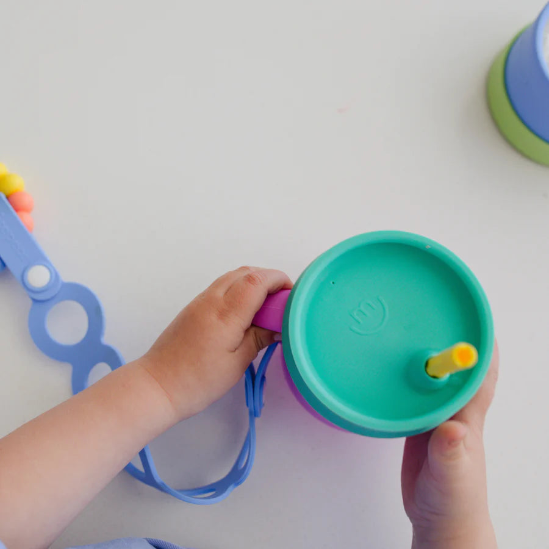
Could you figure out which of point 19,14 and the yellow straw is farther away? point 19,14
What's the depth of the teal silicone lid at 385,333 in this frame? 14.5 inches
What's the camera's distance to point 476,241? 18.1 inches
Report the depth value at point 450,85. 18.9 inches
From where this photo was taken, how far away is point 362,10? 19.2 inches
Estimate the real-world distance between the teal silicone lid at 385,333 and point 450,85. 7.1 inches
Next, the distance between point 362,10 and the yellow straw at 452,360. 9.6 inches
